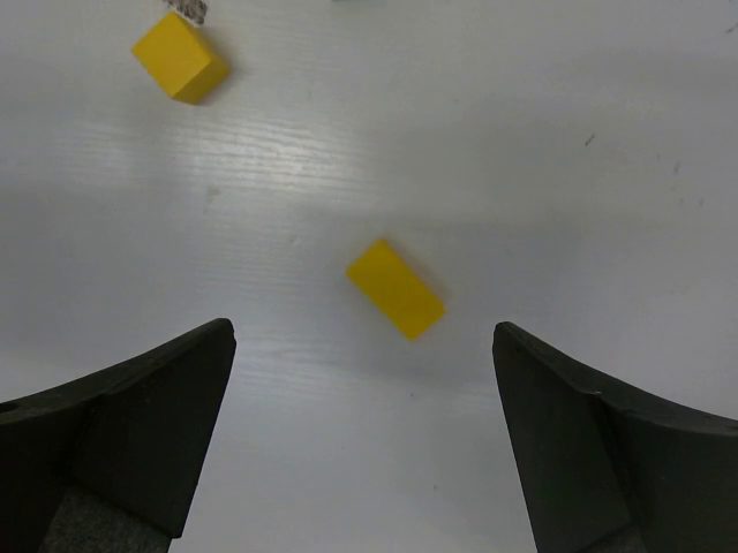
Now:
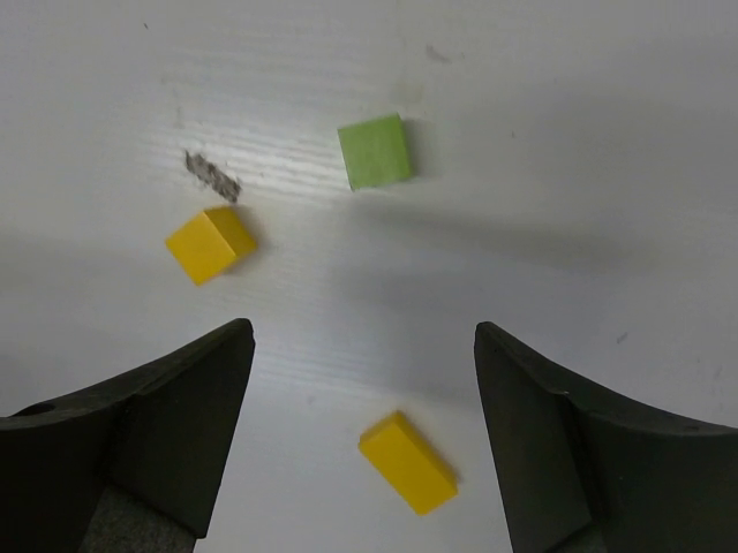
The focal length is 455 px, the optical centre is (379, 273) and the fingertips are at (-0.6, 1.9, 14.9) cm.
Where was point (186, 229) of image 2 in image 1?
[154, 34]
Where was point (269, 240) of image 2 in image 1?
[241, 63]
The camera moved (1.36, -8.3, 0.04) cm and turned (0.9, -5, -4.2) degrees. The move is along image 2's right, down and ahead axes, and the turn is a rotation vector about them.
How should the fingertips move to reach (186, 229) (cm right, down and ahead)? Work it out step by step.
Same point in image 1: (154, 34)
Lens distortion: small
Without the rotation = (154, 34) rotated by (-0.9, 5, 4.2) degrees = (220, 38)
Parallax in y = 38 - 229 = -191 px
Pixels from centre = 38 - 273 = -235 px
Depth = (focal length * move down - pixels from centre * move ahead) / parallax = (455 * (-8.3) - (-235) * 0.04) / (-191) = (-3776.5 - (-9.4)) / (-191) = -3767.1 / (-191) = 19.7 cm
Right of the camera = (x - centre x) * depth / focal length = (186 - 379) * 19.7 / 455 = -8.4 cm
Down from the camera = (y - centre y) * depth / focal length = (229 - 273) * 19.7 / 455 = -1.9 cm
Offset = (right, down, depth) - fingertips = (-8.4, -1.9, 19.7) - (-0.6, 1.9, 14.9) = (-7.8, -3.8, 4.8) cm
If I closed now, would that point be between the fingertips? no
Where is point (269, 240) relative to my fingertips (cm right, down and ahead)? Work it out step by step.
Same point in image 1: (241, 63)
Lens distortion: small
Without the rotation = (241, 63) rotated by (-0.9, 5, 4.2) degrees = (299, 68)
Parallax in y = 68 - 240 = -172 px
Pixels from centre = 68 - 273 = -205 px
Depth = (focal length * move down - pixels from centre * move ahead) / parallax = (455 * (-8.3) - (-205) * 0.04) / (-172) = (-3776.5 - (-8.2)) / (-172) = -3768.3 / (-172) = 21.9 cm
Right of the camera = (x - centre x) * depth / focal length = (269 - 379) * 21.9 / 455 = -5.3 cm
Down from the camera = (y - centre y) * depth / focal length = (240 - 273) * 21.9 / 455 = -1.6 cm
Offset = (right, down, depth) - fingertips = (-5.3, -1.6, 21.9) - (-0.6, 1.9, 14.9) = (-4.7, -3.5, 7.0) cm
If I closed now, would that point be between the fingertips? no
